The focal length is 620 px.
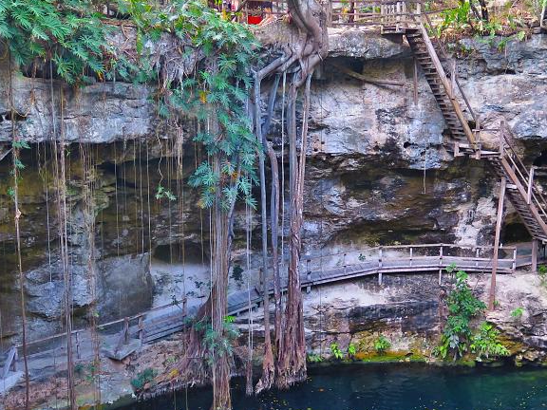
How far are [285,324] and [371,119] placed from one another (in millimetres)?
6251

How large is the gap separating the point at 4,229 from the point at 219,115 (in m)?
5.23

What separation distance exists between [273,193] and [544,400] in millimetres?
7922

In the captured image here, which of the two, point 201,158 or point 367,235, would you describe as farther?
point 367,235

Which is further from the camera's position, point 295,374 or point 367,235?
point 367,235

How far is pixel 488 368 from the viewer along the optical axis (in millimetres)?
15897

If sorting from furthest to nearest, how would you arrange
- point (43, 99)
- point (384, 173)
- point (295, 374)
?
point (384, 173) → point (295, 374) → point (43, 99)

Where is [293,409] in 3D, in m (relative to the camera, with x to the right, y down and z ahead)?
(0.46, 4.60, 13.89)

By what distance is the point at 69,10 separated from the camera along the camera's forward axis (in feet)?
39.7

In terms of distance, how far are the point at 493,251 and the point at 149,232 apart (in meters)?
9.91

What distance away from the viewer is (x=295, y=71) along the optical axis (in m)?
14.7

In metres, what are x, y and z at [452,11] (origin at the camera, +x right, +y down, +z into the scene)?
(4.99, -5.38, 17.16)

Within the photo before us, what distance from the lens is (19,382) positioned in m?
13.4

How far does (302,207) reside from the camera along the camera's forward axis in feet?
53.0

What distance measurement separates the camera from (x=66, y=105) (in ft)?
42.5

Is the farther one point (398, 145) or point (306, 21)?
point (398, 145)

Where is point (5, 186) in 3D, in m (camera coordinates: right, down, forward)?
(-5.47, -0.37, 13.23)

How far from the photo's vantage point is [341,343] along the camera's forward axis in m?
16.6

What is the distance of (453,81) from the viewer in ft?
55.3

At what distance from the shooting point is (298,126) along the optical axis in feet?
54.0

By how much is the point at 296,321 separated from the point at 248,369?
1.57 meters

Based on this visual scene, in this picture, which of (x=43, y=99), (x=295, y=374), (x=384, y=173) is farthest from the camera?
(x=384, y=173)

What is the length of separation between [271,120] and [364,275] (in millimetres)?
5184
